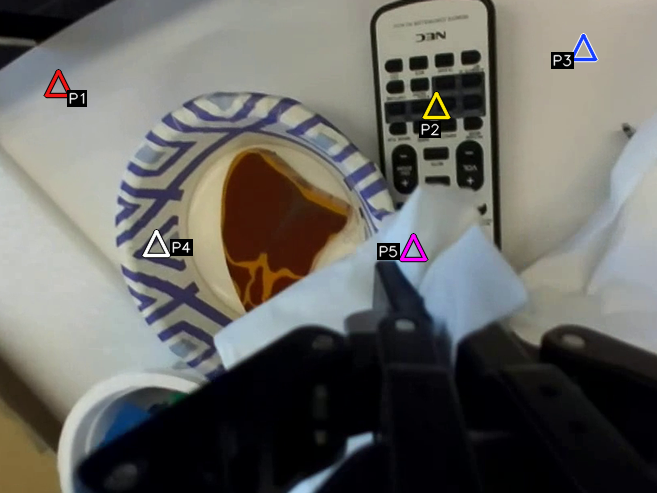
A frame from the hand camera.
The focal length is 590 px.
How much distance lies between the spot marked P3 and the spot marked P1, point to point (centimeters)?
approx. 26.6 centimetres
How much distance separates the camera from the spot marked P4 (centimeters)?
approx. 28.8 centimetres
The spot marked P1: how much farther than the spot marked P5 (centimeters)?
approx. 16.6 centimetres
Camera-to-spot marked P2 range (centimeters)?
approx. 25.5 centimetres
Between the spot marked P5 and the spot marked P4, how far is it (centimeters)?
approx. 17.1 centimetres
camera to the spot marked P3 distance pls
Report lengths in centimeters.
approx. 24.8 centimetres
